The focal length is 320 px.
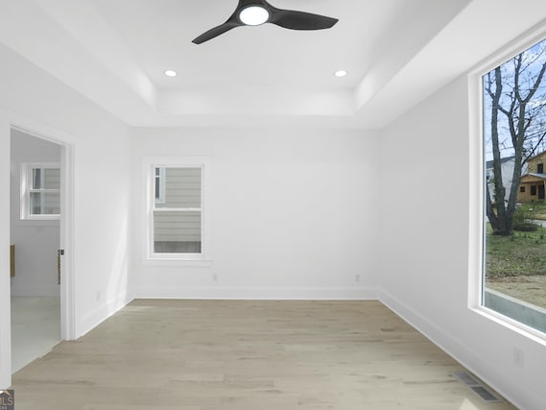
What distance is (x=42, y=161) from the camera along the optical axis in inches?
175

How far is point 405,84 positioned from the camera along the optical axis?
3059 mm

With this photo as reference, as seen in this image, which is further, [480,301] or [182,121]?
[182,121]

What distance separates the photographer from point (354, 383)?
96.6 inches

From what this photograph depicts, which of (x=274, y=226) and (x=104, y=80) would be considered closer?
(x=104, y=80)

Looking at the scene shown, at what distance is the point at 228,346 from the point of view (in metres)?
3.05

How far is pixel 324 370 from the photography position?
8.67 feet

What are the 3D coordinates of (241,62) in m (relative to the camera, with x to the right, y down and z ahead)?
(-0.33, -1.48, 3.30)

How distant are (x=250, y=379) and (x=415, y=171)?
277 cm

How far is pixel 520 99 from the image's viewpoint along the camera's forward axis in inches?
94.3

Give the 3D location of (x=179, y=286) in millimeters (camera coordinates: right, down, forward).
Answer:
(-1369, 1196, 4606)

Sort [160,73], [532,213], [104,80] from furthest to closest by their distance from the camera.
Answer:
[160,73] → [104,80] → [532,213]

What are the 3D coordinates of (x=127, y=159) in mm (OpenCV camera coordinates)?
(-2029, -626, 4333)

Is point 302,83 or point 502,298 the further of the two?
point 302,83

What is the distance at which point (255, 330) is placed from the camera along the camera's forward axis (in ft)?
11.3

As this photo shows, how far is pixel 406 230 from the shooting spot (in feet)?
12.9

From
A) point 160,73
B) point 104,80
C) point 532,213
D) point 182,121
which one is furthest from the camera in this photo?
point 182,121

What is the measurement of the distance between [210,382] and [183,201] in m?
2.88

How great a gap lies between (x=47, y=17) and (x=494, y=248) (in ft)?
11.8

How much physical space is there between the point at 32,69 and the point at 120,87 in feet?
2.40

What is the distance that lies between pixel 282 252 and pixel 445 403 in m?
2.73

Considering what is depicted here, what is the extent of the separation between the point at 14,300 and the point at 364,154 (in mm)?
5361

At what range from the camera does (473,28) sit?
2.11 metres
